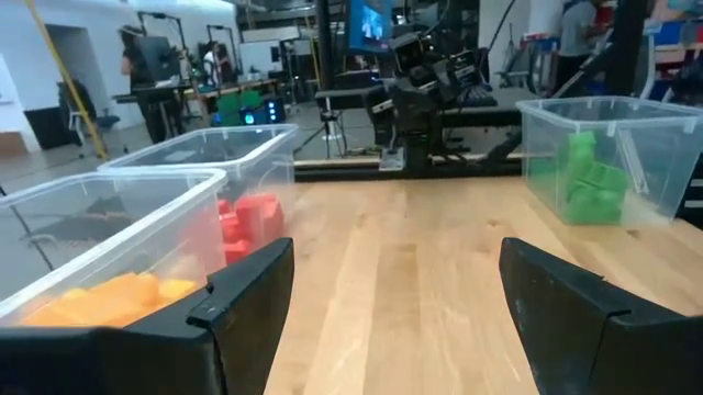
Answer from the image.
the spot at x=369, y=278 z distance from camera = 0.41 meters
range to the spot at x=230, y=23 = 4.59 meters
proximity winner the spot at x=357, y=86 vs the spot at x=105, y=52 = the spot at x=357, y=86
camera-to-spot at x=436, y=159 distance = 0.76 meters
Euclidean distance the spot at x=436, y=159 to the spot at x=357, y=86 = 0.66 meters
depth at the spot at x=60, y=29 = 4.27 meters
